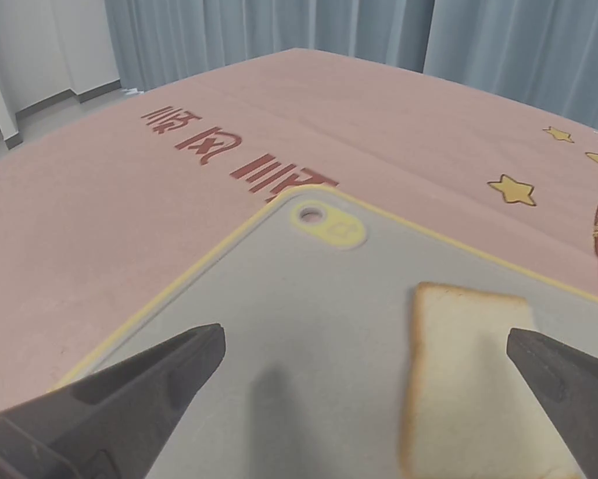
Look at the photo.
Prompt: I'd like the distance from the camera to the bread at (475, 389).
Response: 9.6 centimeters

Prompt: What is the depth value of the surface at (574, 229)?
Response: 14.4 centimeters

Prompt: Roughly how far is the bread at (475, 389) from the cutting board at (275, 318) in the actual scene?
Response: 8.3 centimeters

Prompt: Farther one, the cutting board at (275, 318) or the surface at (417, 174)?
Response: the surface at (417, 174)

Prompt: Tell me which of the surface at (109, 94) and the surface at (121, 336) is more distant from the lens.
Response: the surface at (109, 94)

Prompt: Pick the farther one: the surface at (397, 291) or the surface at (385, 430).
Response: the surface at (397, 291)

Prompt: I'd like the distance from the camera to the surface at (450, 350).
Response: 10.9 centimeters

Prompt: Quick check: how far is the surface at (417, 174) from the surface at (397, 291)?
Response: 9.9 centimeters

